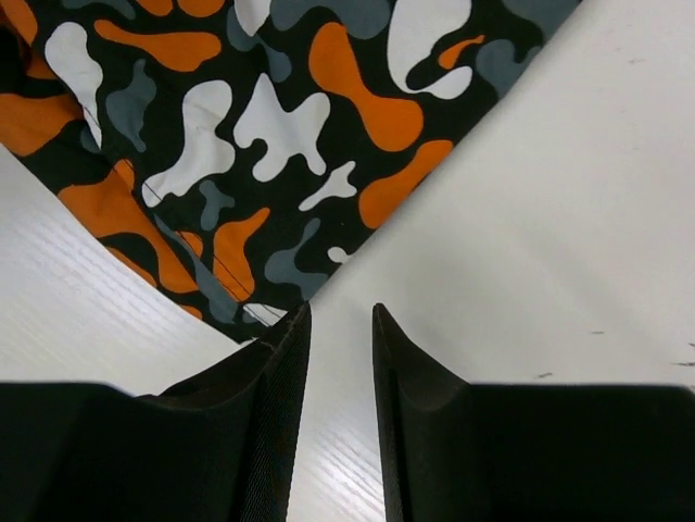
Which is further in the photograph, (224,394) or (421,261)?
(421,261)

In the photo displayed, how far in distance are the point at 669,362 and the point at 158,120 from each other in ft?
0.945

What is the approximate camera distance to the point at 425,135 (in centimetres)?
20.3

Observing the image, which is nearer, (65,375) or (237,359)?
(237,359)

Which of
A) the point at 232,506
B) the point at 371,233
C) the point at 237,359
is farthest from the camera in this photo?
the point at 371,233

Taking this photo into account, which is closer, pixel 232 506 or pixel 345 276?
pixel 232 506

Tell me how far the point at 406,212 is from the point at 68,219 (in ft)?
0.542

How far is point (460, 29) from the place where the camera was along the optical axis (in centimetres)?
19.9

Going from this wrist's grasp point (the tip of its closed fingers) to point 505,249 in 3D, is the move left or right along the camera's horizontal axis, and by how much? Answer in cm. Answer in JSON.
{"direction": "right", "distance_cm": 8.4}

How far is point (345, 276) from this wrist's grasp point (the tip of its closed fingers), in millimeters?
71

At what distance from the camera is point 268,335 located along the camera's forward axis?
11.3 cm

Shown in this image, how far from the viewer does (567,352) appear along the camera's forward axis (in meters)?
0.230

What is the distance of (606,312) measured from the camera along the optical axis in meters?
0.227

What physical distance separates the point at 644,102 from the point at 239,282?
218 mm

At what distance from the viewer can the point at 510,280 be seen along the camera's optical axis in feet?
0.732

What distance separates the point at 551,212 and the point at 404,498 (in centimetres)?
18.8

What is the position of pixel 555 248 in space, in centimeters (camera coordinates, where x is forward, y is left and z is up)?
(22.2, -10.5, 0.6)

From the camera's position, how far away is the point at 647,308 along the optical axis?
22.8 cm

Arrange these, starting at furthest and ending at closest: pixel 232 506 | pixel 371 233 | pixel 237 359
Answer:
pixel 371 233 → pixel 237 359 → pixel 232 506

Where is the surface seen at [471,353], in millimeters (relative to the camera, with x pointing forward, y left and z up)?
(228, -63, -50)

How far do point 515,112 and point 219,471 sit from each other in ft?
0.682

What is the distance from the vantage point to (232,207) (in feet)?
0.635

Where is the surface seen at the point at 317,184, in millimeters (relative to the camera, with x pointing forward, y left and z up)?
(201, 17, 36)

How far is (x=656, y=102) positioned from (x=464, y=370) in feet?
0.552

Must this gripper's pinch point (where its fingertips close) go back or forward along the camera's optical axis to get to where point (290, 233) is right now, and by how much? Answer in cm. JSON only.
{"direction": "forward", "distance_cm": 4.8}

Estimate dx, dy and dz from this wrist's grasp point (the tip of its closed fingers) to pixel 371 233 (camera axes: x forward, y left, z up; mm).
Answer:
(55, -14, 32)

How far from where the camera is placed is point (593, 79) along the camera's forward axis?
0.210 metres
